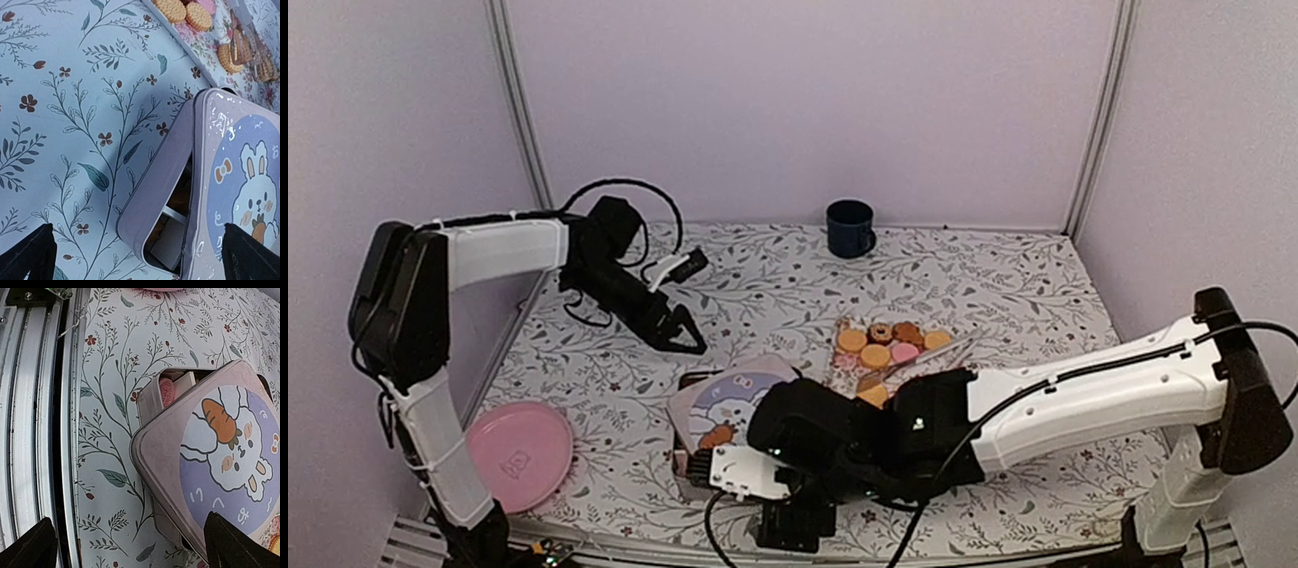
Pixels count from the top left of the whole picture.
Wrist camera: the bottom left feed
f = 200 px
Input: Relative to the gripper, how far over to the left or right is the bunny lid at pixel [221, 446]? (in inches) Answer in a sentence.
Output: Laterally, the bunny lid at pixel [221, 446] lies away from the gripper tips by 3.3 in right.
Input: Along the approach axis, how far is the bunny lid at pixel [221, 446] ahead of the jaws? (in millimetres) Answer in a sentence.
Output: The axial distance from the jaws to the bunny lid at pixel [221, 446] is 84 mm.
